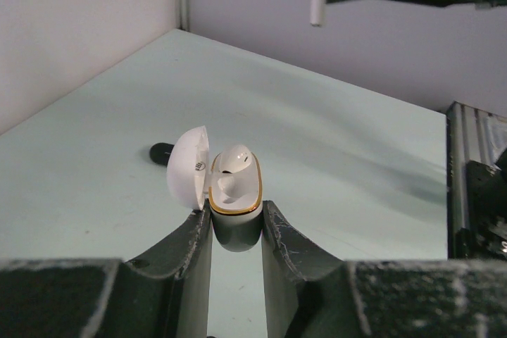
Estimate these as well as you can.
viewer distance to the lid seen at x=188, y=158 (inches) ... 5.1
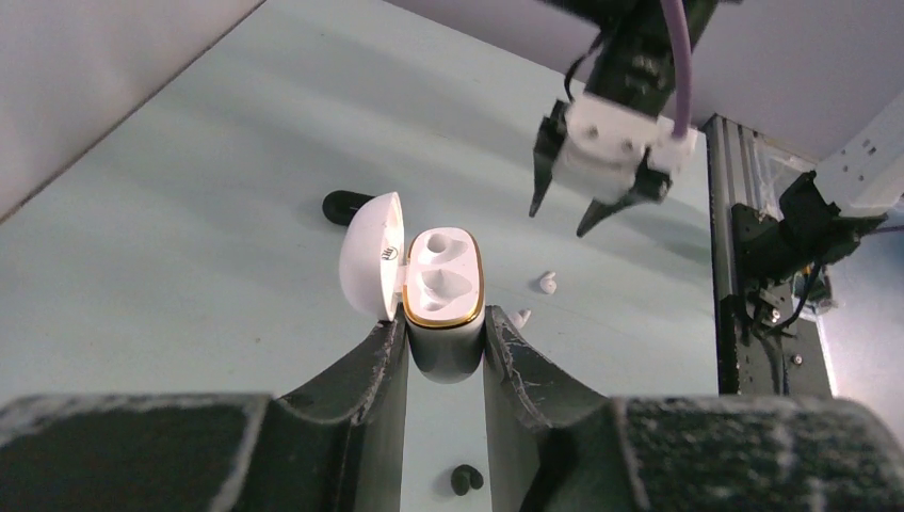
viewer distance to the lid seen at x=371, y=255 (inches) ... 4.8
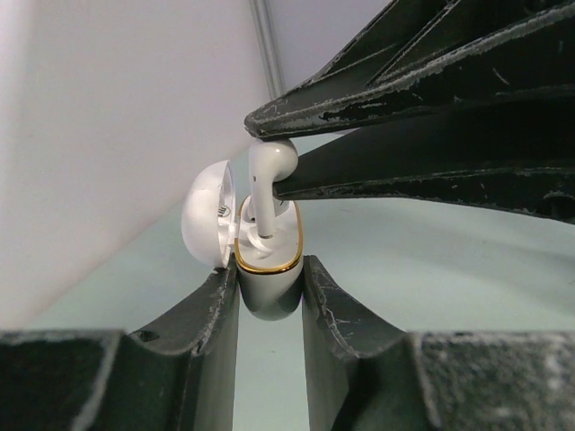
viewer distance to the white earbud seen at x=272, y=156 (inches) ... 4.5
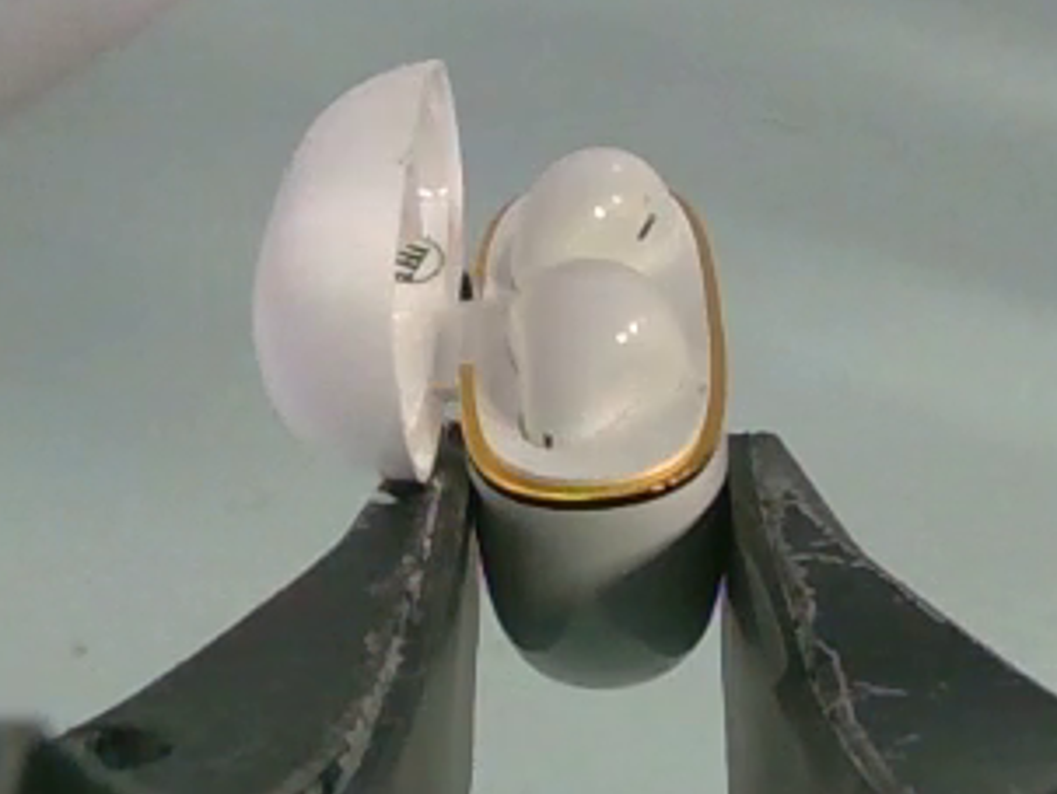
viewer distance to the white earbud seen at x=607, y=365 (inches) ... 5.0
